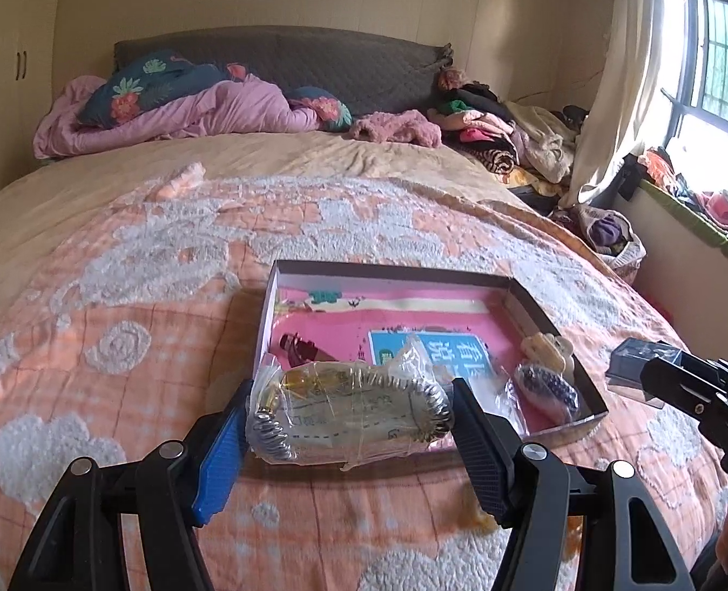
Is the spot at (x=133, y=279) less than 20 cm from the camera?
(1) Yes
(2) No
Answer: (2) No
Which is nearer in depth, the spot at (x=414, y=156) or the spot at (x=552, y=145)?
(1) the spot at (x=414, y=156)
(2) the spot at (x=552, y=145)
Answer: (1) the spot at (x=414, y=156)
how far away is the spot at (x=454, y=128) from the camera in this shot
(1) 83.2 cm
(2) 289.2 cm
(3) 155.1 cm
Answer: (3) 155.1 cm
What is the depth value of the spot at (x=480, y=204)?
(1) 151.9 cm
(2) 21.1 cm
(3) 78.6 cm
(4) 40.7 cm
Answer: (3) 78.6 cm
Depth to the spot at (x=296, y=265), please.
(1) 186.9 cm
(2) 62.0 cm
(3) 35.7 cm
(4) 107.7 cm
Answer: (3) 35.7 cm
